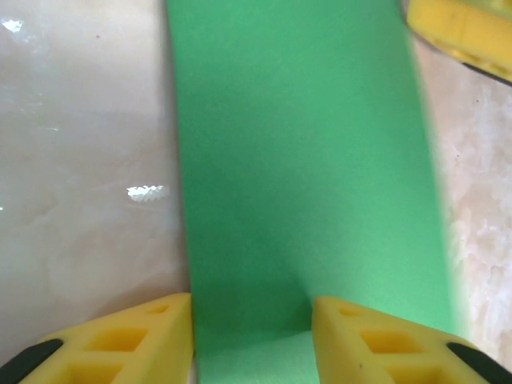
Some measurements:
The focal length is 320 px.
how far is the green strip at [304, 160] off the gripper centerline, left or right in centimetres?
=> right 1.8 centimetres
How far do you have to raise or lower the gripper, in its own frame, to point straight at the green strip?
Options: down 3.4 centimetres | up 3.4 centimetres
=> up 3.4 centimetres
